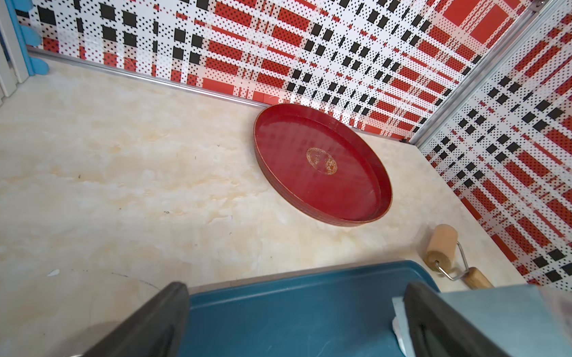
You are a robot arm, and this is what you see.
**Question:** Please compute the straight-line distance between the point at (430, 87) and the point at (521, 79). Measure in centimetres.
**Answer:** 21 cm

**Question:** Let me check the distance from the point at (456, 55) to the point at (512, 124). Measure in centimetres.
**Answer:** 22 cm

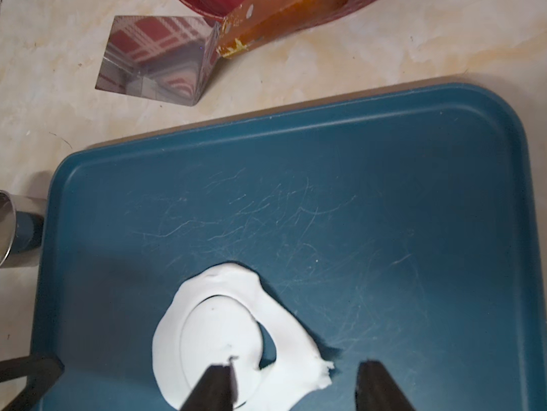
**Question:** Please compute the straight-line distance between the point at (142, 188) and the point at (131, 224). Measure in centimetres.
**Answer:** 3 cm

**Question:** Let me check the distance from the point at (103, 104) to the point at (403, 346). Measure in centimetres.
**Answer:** 32 cm

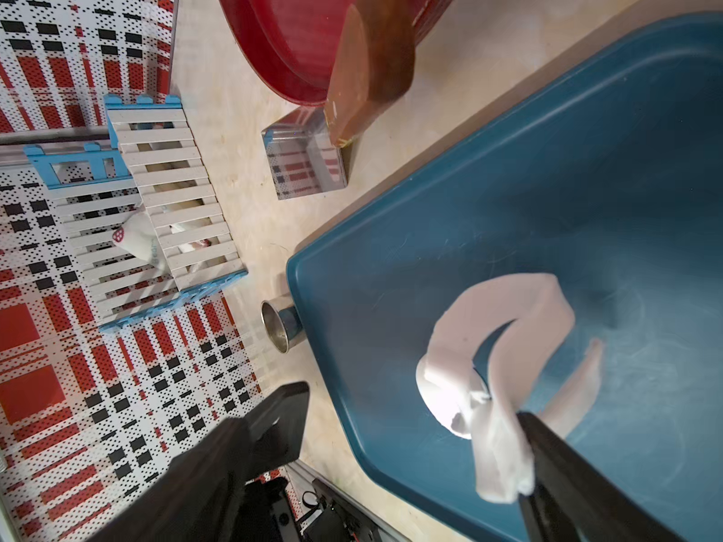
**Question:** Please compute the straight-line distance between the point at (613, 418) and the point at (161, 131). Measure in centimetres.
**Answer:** 63 cm

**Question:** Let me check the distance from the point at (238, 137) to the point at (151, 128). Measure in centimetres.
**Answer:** 22 cm

